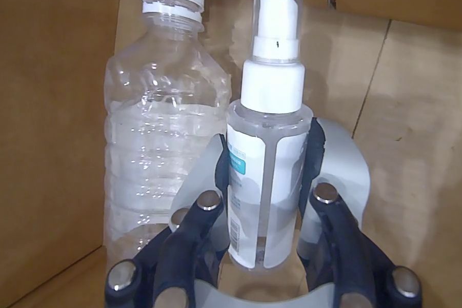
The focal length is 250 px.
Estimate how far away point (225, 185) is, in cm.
10.5
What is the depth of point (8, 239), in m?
0.14
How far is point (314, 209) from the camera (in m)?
0.08
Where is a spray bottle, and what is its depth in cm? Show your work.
Pixel: (268, 124)
Endpoints: (227, 119), (307, 132)
Apparent size = √((307 − 227)² + (132 − 119)²) = 81 px
Actual size ≈ 3.3 cm
Distance from the camera = focal length × actual size / apparent size = 250 × 3.3 / 81 = 10.2 cm
